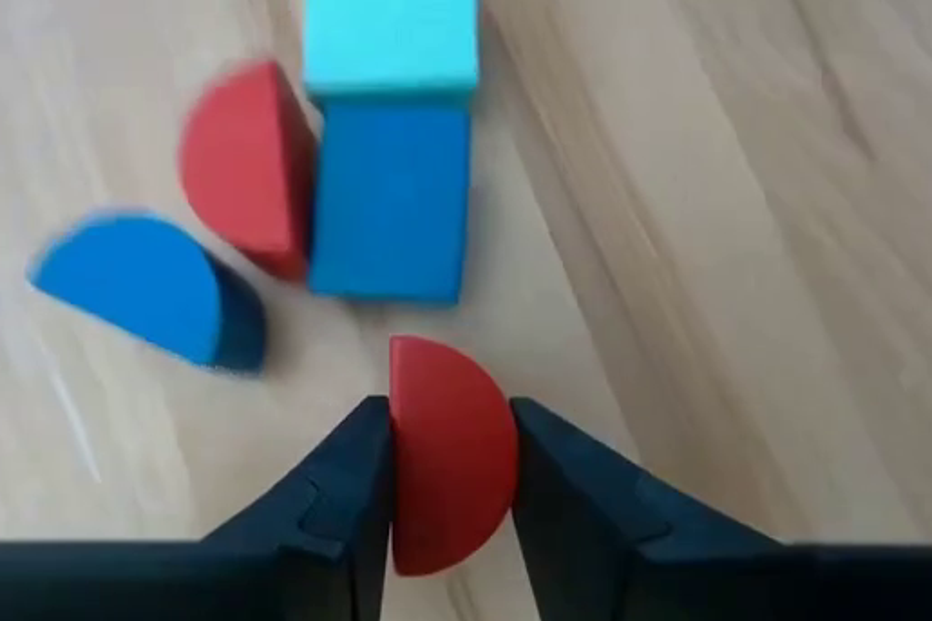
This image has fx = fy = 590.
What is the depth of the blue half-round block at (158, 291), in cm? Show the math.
Real span: about 2.0 cm
Endpoints: (138, 335), (186, 233)
Span in pixels = sqrt((186 - 138)^2 + (335 - 233)^2) = 113 px
Distance from the camera = focal length * real span / span in pixels = 590 * 2.0 / 113 = 10.4 cm
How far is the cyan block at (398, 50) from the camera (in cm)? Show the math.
Real span: about 3.6 cm
Endpoints: (304, 50), (476, 50)
Span in pixels = 476 - 304 = 172 px
Distance from the camera = focal length * real span / span in pixels = 590 * 3.6 / 172 = 12.3 cm
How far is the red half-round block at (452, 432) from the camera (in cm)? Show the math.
Real span: about 3.4 cm
Endpoints: (451, 348), (456, 562)
Span in pixels = sqrt((456 - 451)^2 + (562 - 348)^2) = 214 px
Distance from the camera = focal length * real span / span in pixels = 590 * 3.4 / 214 = 9.4 cm
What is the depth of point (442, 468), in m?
0.093
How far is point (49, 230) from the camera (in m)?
0.140
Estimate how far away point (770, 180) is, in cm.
12.9
